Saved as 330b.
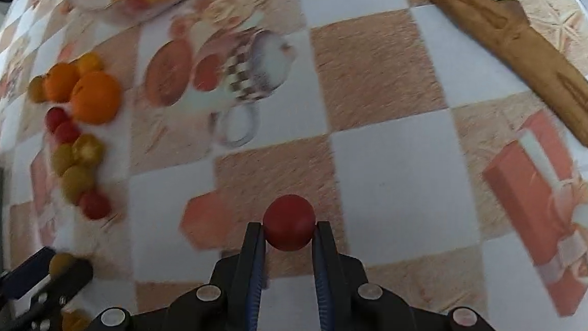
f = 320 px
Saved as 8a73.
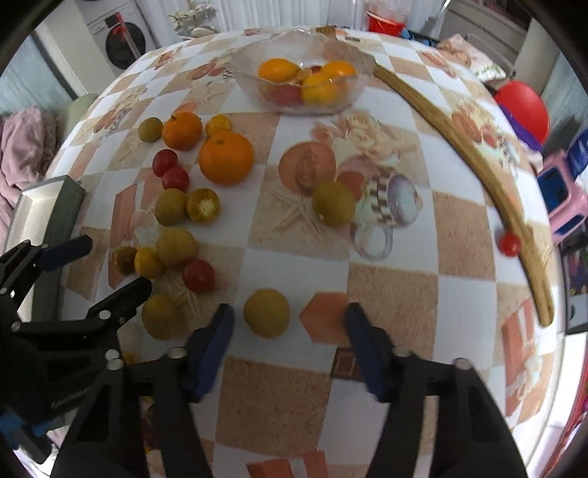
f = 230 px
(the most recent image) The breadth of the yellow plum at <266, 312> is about 2.5 cm.
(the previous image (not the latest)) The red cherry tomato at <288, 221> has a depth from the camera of 11.3 cm.
